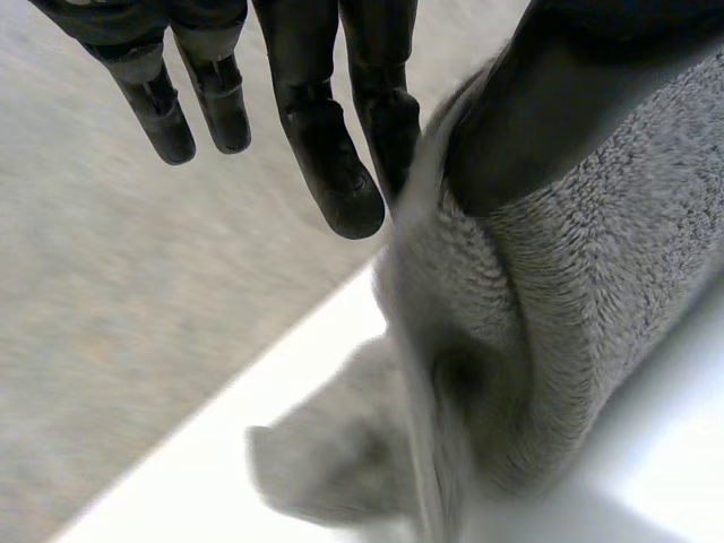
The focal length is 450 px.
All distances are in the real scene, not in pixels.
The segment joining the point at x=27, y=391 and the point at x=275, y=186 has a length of 40.1 cm.
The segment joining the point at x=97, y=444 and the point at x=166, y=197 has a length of 32.7 cm.
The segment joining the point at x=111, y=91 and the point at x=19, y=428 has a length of 42.6 cm.
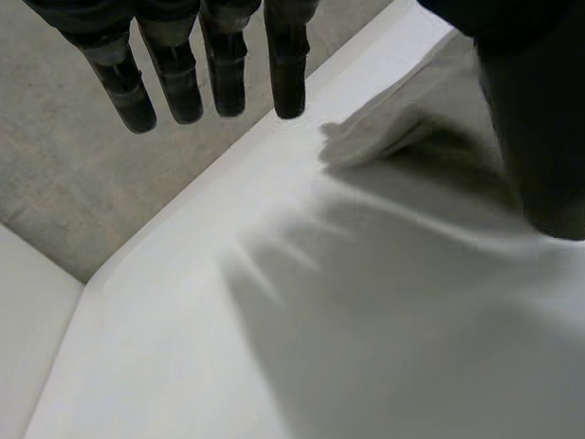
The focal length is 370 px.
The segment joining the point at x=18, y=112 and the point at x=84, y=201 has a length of 14.6 cm.
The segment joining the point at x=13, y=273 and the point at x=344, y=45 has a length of 59.8 cm.
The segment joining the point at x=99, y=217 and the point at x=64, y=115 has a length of 15.7 cm.
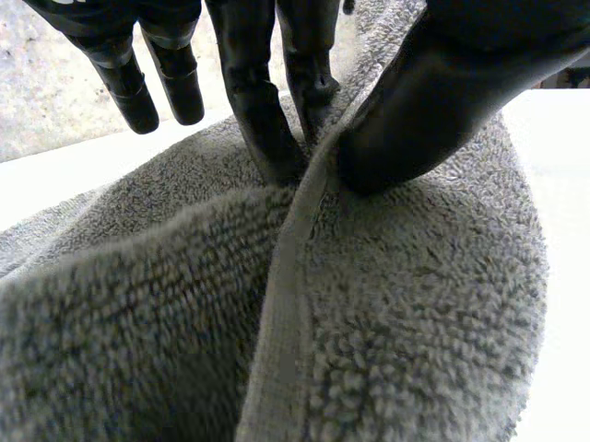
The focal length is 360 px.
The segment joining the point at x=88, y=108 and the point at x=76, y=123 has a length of 3.6 cm.
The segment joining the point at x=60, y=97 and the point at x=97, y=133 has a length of 8.0 cm.
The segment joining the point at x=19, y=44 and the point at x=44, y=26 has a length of 4.9 cm.
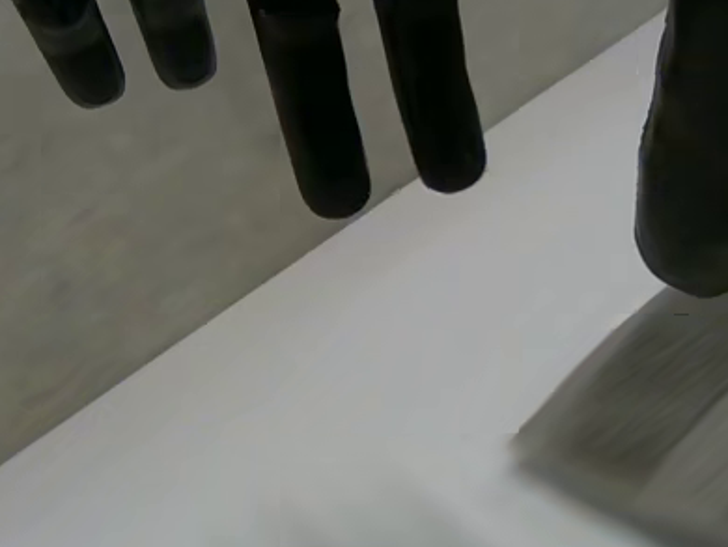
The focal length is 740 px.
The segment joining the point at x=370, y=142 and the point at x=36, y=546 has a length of 47.5 cm.
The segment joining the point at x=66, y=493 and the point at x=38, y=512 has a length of 2.2 cm.
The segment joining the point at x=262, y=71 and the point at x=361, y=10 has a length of 12.2 cm.
